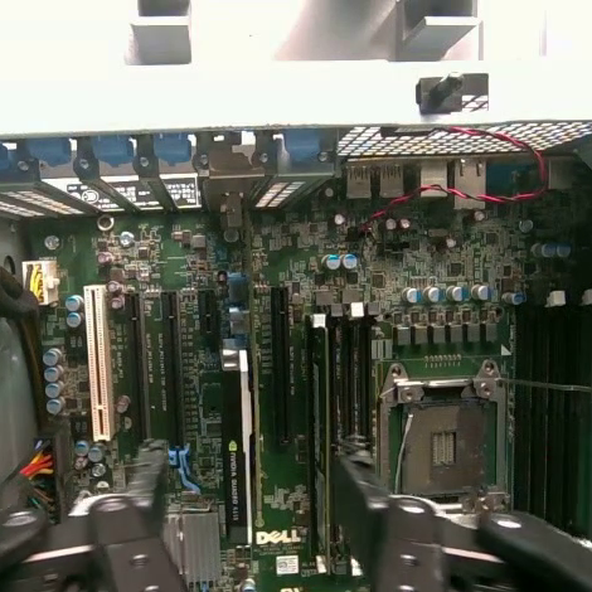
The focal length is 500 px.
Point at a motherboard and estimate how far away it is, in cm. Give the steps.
Pixel: (292, 333)
Opposite edges: (52, 423), (516, 355)
Apparent size = √((516 − 52)² + (423 − 355)²) = 469 px
True size ≈ 27.2 cm
Depth = focal length × true size / apparent size = 500 × 27.2 / 469 = 29.0 cm
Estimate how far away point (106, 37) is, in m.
0.281
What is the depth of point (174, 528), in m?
0.288
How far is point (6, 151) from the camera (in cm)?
16.2
